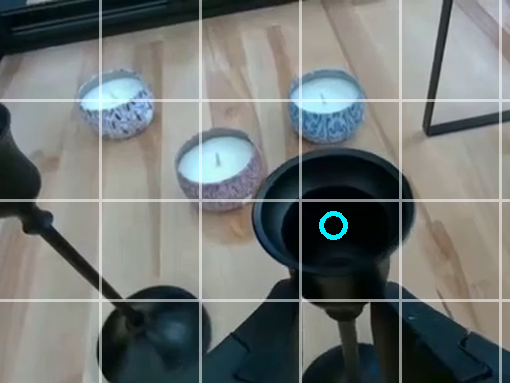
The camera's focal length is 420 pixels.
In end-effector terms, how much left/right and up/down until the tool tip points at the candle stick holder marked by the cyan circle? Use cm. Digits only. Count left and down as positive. 0.4, -2.1
